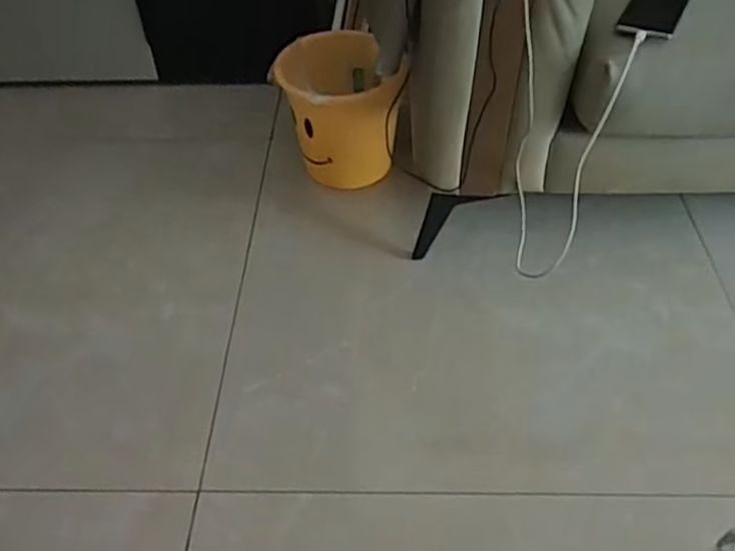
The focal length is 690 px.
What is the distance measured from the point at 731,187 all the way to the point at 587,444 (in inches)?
17.46

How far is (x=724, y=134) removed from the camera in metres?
0.933

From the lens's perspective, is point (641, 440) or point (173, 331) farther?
point (173, 331)

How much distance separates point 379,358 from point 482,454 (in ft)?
0.697

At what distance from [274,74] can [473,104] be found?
38.8cm

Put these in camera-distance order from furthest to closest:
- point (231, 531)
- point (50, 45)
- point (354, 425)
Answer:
1. point (50, 45)
2. point (354, 425)
3. point (231, 531)

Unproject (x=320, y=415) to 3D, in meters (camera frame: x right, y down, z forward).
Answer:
(-0.067, 0.200, 0.984)

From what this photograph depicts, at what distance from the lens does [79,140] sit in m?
1.459

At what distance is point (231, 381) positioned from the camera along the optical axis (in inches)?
40.19

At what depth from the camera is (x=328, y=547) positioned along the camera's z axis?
83.9 cm

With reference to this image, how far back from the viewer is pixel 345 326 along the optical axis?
1.090 m

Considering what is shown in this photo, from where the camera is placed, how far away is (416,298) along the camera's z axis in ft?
3.667

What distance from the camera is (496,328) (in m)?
1.074

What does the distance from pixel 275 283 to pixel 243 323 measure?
93 millimetres

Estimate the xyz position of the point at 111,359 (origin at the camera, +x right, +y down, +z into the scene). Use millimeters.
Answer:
(-396, 129, 1067)

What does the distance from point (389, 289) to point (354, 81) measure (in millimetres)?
423

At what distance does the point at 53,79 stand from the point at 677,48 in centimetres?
129.9

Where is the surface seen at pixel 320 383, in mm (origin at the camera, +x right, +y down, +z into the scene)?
(-69, 160, 1022)

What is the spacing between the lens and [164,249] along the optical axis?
1197 mm

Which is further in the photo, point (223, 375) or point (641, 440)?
point (223, 375)

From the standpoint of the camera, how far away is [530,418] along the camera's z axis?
3.140ft

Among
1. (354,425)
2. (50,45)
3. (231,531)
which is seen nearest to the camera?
(231,531)
